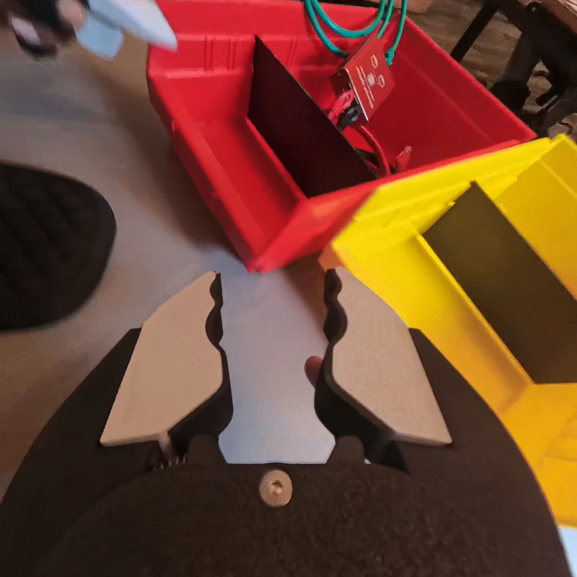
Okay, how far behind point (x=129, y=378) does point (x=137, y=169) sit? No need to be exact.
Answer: roughly 7 inches
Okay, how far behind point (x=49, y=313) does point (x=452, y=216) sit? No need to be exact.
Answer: roughly 5 inches
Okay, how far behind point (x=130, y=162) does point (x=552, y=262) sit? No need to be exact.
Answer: roughly 3 inches
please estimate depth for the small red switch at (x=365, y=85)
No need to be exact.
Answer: roughly 11 inches
